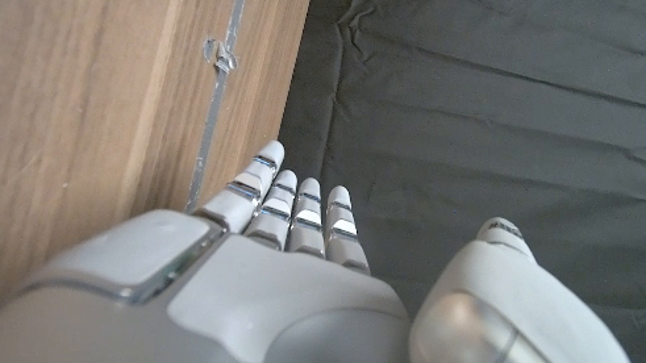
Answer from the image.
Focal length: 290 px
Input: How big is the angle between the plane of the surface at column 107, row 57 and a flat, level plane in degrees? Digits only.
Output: 0
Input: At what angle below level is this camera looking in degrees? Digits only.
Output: 2
